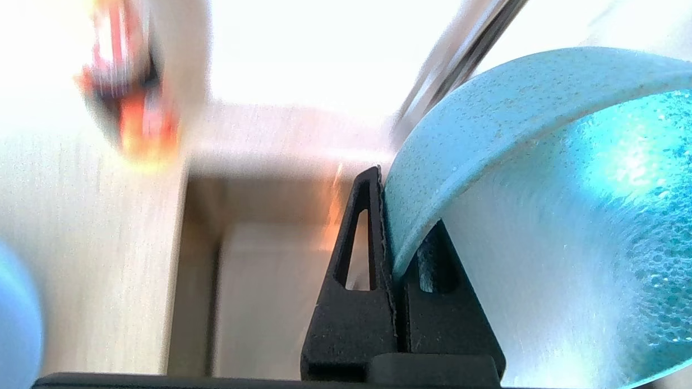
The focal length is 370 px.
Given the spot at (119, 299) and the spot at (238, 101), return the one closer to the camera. The spot at (119, 299).
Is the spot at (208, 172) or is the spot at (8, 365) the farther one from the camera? The spot at (208, 172).
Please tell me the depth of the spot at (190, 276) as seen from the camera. 13.6 inches.
